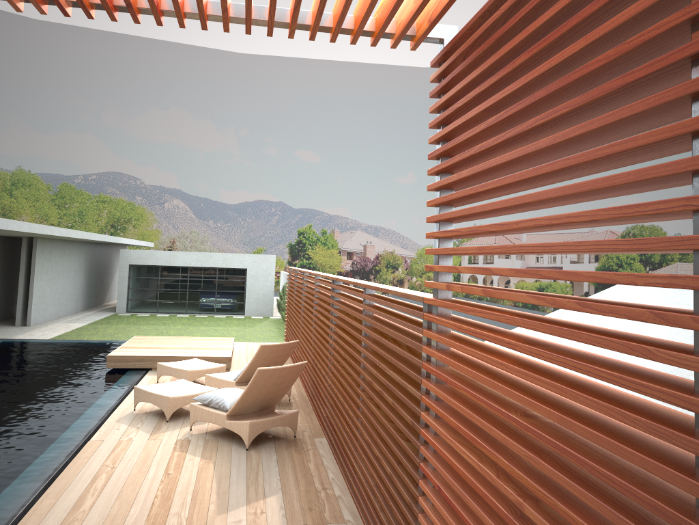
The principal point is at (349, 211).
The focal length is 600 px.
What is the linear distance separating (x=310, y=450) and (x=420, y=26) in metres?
4.54

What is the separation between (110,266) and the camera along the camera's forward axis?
31.6m

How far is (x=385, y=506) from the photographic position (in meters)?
3.84

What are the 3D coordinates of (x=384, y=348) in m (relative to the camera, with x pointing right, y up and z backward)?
(0.25, -0.97, -4.28)

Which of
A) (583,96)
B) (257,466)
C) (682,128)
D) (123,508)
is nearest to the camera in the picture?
(682,128)

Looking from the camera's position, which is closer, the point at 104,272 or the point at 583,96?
the point at 583,96

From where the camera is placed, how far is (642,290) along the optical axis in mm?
14334

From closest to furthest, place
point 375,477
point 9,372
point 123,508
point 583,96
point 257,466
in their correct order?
1. point 583,96
2. point 375,477
3. point 123,508
4. point 257,466
5. point 9,372

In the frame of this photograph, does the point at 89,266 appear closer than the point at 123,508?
No

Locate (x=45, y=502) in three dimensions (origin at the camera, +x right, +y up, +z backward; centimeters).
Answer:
(-232, -221, -460)

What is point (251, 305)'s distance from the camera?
89.4 ft

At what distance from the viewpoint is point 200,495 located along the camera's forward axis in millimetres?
4845

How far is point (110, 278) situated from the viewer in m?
31.6

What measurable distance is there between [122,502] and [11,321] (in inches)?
776

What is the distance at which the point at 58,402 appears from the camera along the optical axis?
25.2 ft

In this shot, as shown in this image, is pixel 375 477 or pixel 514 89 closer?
pixel 514 89

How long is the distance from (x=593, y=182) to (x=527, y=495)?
1.12 metres

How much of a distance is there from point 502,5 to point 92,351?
1142 centimetres

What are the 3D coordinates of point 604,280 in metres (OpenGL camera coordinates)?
(0.68, -0.18, -1.61)

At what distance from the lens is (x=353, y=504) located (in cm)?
478

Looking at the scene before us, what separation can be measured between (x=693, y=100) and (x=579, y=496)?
1.10m

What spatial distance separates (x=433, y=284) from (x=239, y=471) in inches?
133

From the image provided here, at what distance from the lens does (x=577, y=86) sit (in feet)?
6.14
